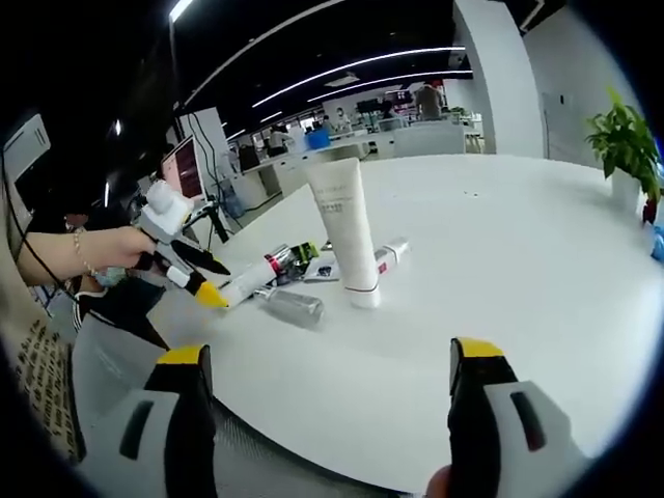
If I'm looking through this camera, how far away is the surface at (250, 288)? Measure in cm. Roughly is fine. 36
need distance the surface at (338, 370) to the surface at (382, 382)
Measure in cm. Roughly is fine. 5
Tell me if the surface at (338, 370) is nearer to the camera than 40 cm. yes
